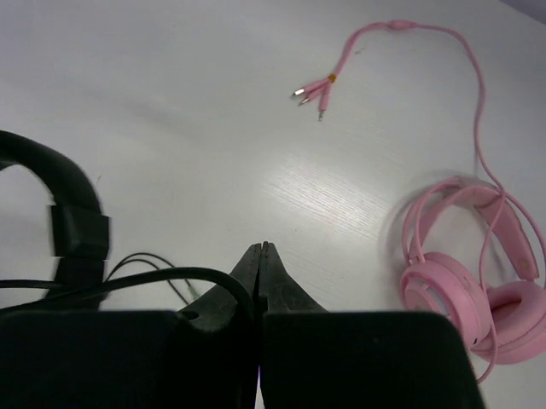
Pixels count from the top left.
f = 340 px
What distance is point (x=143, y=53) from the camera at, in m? ~0.434 meters.
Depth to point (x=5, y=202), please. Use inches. ~15.4 inches.
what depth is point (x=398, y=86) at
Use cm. ~46.9 centimeters.
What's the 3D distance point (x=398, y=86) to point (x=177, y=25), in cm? ~31.2 centimeters.
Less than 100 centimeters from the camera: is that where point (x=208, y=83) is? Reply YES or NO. YES.
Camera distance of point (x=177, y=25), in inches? ~17.5 inches.
